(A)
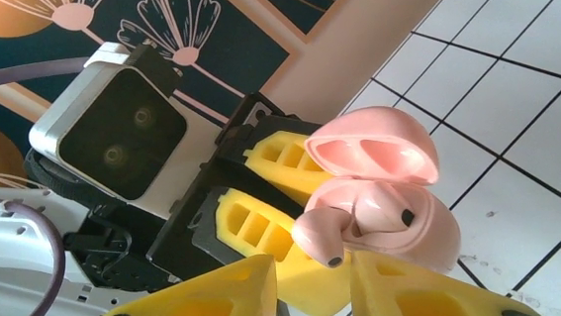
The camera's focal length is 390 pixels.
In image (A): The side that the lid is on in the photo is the right.
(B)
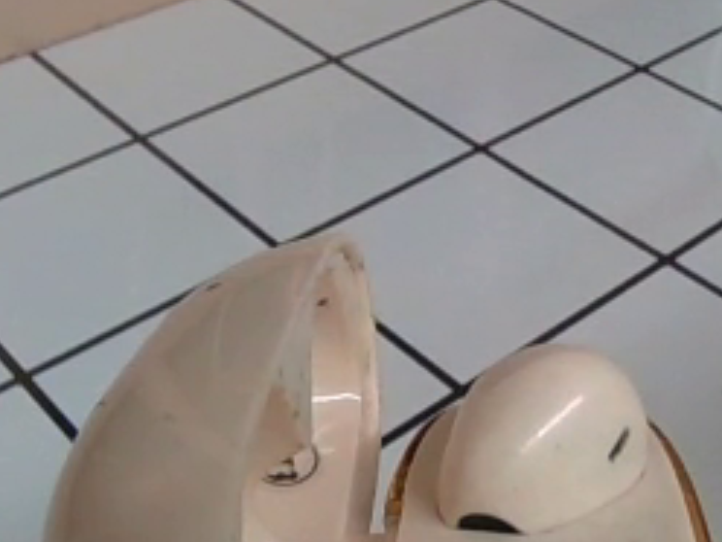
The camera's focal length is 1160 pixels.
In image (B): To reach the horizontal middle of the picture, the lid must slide right.
